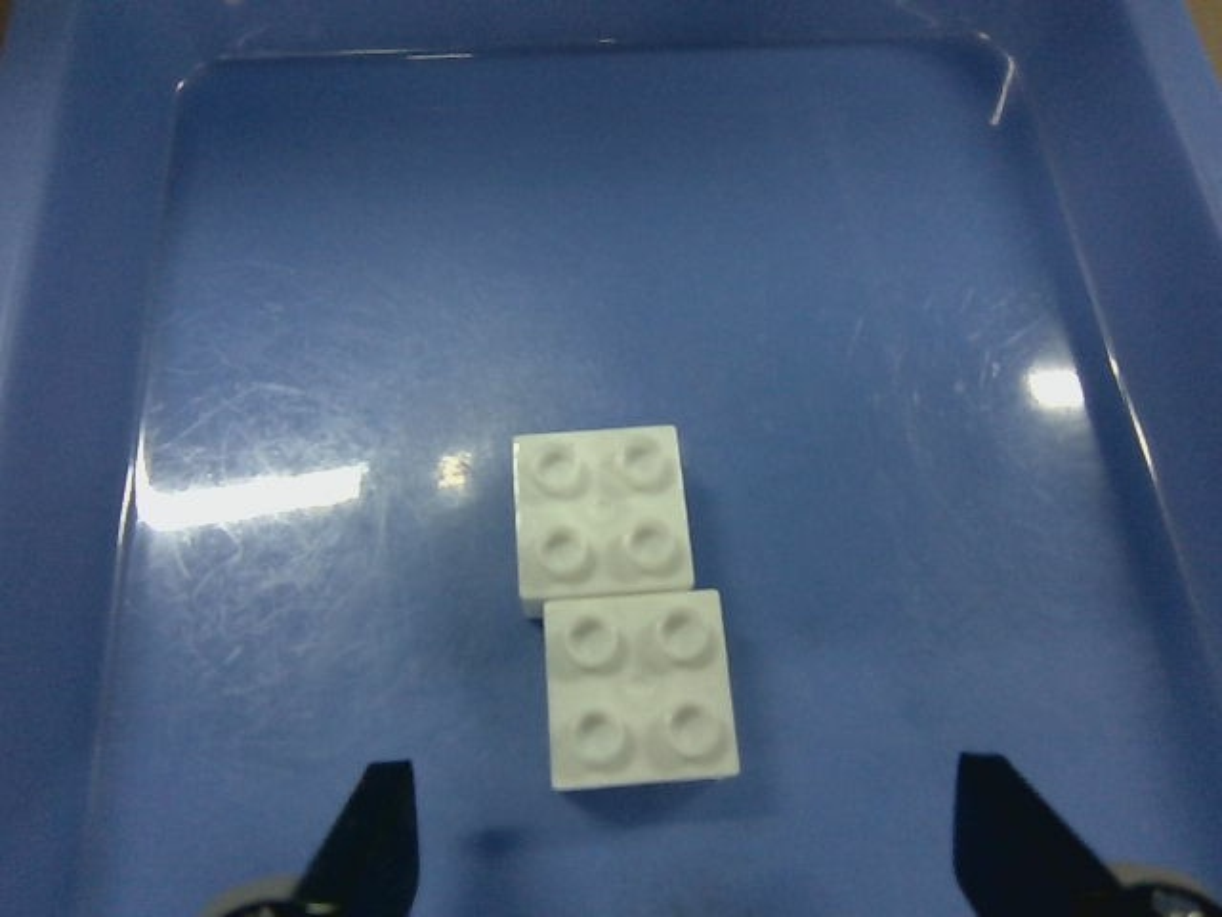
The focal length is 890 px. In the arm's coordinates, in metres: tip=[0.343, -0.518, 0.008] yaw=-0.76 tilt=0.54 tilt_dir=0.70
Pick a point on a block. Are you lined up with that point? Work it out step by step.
Block: at (638, 669)
Where the gripper would land: (680, 778)
Gap right in the image ≈ -0.008 m
Gap up in the image ≈ 0.017 m
Image right, in the arm's axes = (cos(yaw), sin(yaw)) = (cos(-0.76), sin(-0.76)) = (0.725, -0.689)
Image up, in the arm's axes = (-sin(yaw), cos(yaw)) = (0.689, 0.725)
Move = gap right × image right + gap up × image up = -0.008 × (0.725, -0.689) + 0.017 × (0.689, 0.725) = (0.006, 0.018) m
New position = tip + move = (0.343, -0.518) + (0.006, 0.018) = (0.349, -0.500) m
Distance to move = √(0.006² + 0.018²) = 0.019 m
Lined up (within 0.02 m)? 0.019 < 0.02, so yes
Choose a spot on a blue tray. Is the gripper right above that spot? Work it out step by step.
Blue tray: at (892, 249)
Where the gripper would land: (680, 778)
Gap right in the image ≈ 0.056 m
Gap up in the image ≈ 0.118 m
Image right, in the arm's axes = (cos(yaw), sin(yaw)) = (cos(-0.76), sin(-0.76)) = (0.725, -0.689)
Image up, in the arm's axes = (-sin(yaw), cos(yaw)) = (0.689, 0.725)
Move = gap right × image right + gap up × image up = 0.056 × (0.725, -0.689) + 0.118 × (0.689, 0.725) = (0.122, 0.047) m
New position = tip + move = (0.343, -0.518) + (0.122, 0.047) = (0.465, -0.471) m
Distance to move = √(0.122² + 0.047²) = 0.131 m
Lined up (within 0.02 m)? 0.131 ≥ 0.02, so no
